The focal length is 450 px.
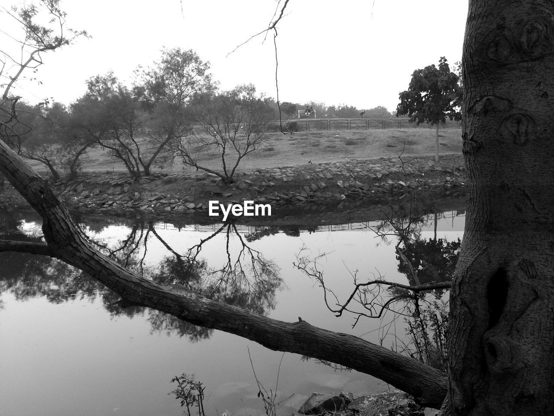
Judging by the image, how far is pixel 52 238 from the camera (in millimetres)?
2424

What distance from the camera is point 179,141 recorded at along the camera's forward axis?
2061cm

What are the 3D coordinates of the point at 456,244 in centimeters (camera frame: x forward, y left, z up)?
(1052, -419, -86)

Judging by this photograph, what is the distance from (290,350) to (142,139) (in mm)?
27529

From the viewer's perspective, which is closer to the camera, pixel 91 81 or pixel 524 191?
pixel 524 191

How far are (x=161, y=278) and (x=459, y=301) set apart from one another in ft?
26.1

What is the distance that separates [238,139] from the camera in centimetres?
2102

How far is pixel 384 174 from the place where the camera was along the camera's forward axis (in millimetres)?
22266

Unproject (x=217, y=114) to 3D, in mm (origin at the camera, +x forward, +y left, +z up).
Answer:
(19812, 2600, 4105)

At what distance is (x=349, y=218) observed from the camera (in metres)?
15.5

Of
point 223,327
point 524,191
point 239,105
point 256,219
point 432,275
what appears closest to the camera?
point 524,191

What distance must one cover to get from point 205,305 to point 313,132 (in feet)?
99.6

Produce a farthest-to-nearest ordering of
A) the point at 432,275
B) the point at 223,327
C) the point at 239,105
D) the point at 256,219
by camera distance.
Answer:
the point at 239,105 > the point at 256,219 > the point at 432,275 > the point at 223,327

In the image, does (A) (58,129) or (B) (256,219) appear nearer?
(B) (256,219)

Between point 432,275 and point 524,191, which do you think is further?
point 432,275

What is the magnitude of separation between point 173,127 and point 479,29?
804 inches

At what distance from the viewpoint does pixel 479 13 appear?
1761 mm

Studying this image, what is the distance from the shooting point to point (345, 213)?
54.1ft

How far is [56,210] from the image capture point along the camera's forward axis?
2.40 metres

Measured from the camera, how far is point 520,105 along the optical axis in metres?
1.69

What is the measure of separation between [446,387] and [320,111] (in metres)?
56.7

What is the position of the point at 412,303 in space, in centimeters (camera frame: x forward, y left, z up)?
(640, -192, -135)

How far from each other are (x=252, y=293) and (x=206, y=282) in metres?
1.14
